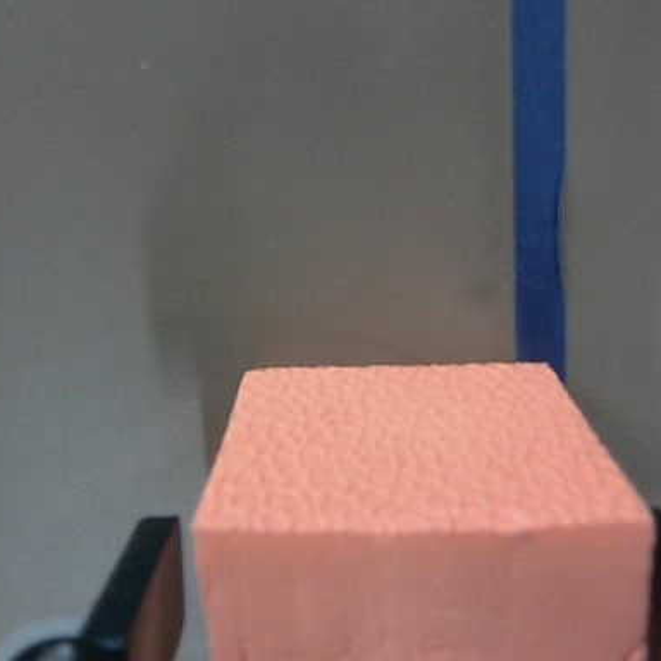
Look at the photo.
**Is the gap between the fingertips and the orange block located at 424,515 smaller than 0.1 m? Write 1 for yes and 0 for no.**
1

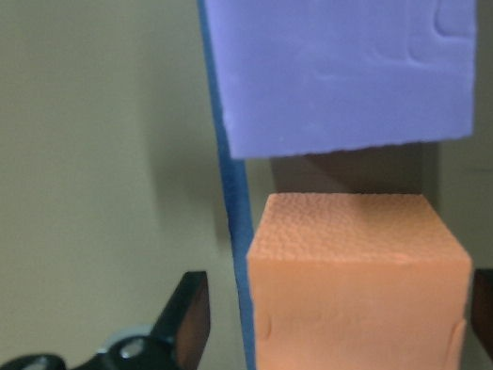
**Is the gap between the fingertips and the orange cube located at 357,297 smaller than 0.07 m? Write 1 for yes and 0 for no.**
1

